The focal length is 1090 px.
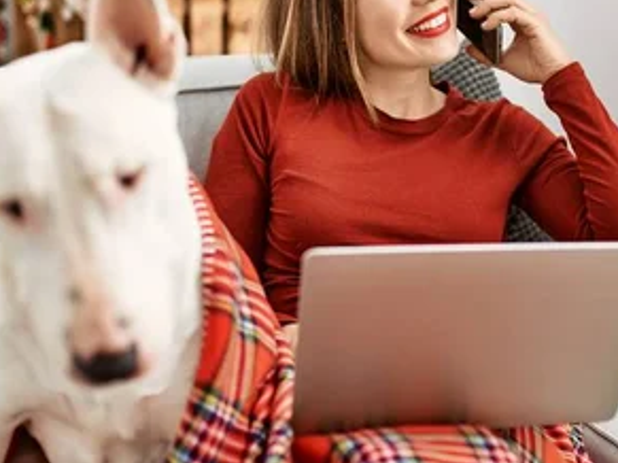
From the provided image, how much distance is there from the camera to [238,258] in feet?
3.78

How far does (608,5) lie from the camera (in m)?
1.76

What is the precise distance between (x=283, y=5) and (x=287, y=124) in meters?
0.20

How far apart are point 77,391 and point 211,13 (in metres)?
3.04

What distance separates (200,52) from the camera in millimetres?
3905

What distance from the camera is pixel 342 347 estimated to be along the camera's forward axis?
3.32 feet

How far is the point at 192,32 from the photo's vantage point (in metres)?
3.89

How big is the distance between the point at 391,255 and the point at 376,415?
0.69 feet

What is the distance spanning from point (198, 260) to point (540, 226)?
27.8 inches

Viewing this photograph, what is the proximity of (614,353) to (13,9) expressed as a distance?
4.16 metres

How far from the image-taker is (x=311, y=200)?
4.82ft

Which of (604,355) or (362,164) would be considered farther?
(362,164)

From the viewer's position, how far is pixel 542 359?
1.08 metres

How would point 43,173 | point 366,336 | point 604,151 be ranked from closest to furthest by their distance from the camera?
point 43,173
point 366,336
point 604,151

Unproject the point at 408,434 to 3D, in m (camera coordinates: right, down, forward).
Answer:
(0.10, 0.20, 1.07)

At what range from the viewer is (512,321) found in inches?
40.8

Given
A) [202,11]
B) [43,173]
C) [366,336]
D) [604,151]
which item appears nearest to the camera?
[43,173]

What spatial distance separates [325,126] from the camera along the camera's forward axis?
153 centimetres

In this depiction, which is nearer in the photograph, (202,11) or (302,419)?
(302,419)

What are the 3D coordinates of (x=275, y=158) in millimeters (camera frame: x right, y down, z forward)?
(-47, -102, 1516)

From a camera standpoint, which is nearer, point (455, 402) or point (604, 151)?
point (455, 402)

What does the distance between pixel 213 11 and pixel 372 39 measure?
2430 mm

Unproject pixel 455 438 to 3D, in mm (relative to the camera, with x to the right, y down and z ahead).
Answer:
(146, 207, 1078)
